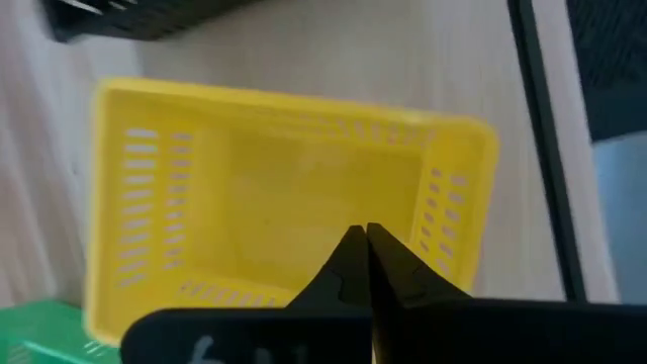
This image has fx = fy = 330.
(1) How big is the depth gap between the spot at (601, 295) and the spot at (155, 20) in centimeters? Number only.
Solution: 3.9
(2) Is the separation between the spot at (78, 247) and the camera under 10 cm? Return a boolean.
Solution: false
(3) Which is closer to where the photo was taken from, the spot at (267, 158) or the spot at (13, 285)?
Solution: spot at (267, 158)
(4) Compare the spot at (378, 260) with the spot at (496, 85): which one is closer to the camera?
Solution: spot at (378, 260)
(5) Now find how far the spot at (13, 285) is from the spot at (378, 260). [centimeters] Number only.
Solution: 34.8
(6) Estimate, in the real 3D scene, the distance from the spot at (496, 85) to the spot at (155, 20). [centimeters] Number only.
Solution: 16.7
